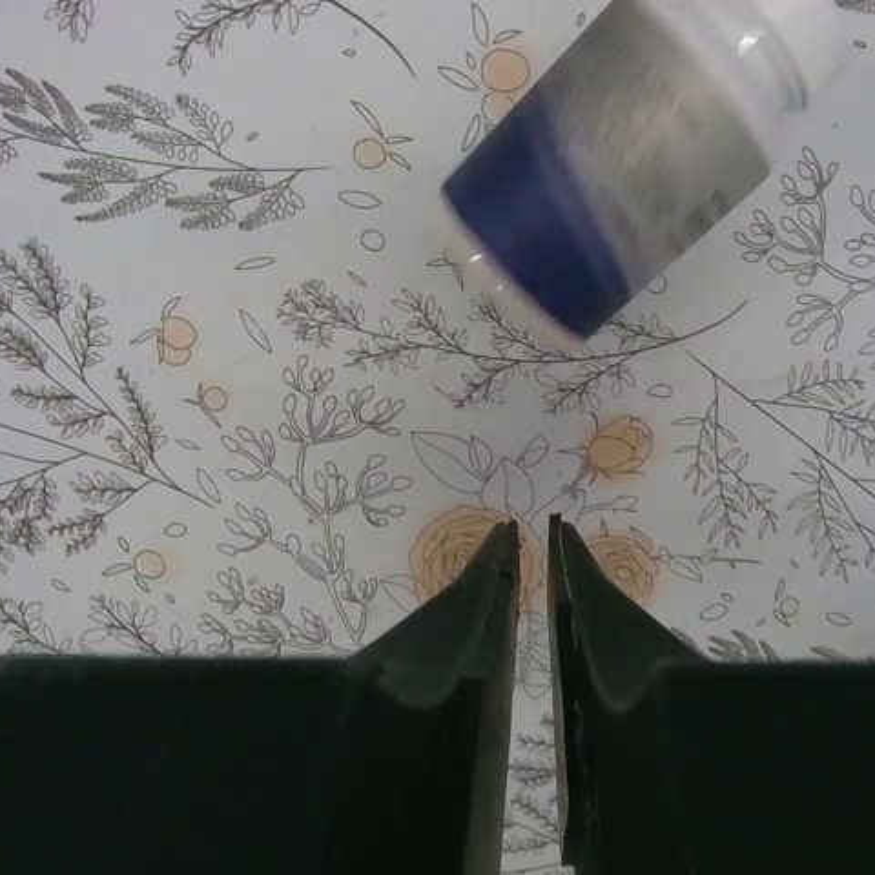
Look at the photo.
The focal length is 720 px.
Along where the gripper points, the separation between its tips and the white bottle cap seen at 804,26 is 12.7 centimetres.
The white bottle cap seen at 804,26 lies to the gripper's right.
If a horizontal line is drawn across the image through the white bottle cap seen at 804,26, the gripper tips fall below it.
